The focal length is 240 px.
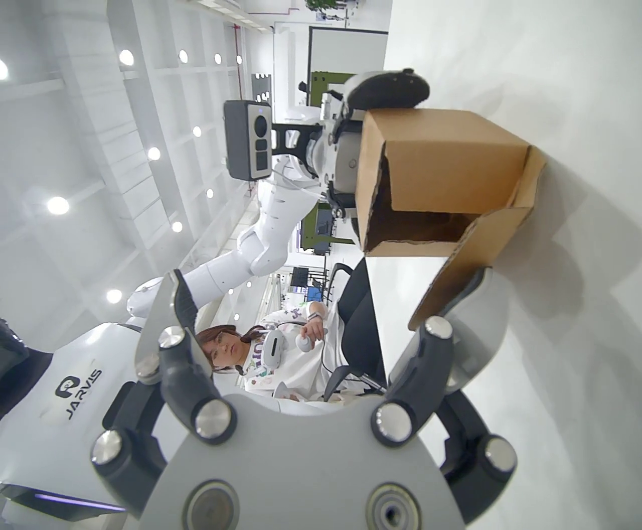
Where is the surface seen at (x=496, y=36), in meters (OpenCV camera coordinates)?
(0.120, -0.143, 0.144)

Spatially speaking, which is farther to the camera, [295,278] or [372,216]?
[295,278]

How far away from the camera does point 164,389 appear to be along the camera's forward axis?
6.3 cm

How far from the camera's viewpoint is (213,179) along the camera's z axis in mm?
5835

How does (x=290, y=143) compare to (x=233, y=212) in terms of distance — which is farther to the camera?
(x=233, y=212)

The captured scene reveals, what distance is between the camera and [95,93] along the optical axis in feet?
11.035

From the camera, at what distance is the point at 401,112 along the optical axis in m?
0.162

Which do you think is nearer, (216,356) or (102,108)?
(216,356)

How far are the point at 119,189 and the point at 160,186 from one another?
94.2 cm

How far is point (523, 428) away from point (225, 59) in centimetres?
751.3

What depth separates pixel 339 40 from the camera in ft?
3.957

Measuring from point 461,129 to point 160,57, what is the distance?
19.548 feet

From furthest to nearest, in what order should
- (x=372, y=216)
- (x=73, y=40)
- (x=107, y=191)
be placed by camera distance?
(x=107, y=191) → (x=73, y=40) → (x=372, y=216)

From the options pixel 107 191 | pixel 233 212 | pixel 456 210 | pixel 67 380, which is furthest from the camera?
pixel 233 212

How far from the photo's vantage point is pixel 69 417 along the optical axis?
0.283 m

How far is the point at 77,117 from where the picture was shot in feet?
11.091

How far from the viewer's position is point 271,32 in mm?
5265

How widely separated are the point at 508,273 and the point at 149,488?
0.589 feet

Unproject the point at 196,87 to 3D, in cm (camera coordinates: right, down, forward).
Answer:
(-257.2, -349.2, 492.0)

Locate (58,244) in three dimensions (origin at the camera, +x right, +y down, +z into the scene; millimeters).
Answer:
(-3855, -75, 3278)

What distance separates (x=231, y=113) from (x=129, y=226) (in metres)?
5.249

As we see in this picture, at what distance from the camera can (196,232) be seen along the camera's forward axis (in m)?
5.635

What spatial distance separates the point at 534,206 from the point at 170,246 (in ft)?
19.180
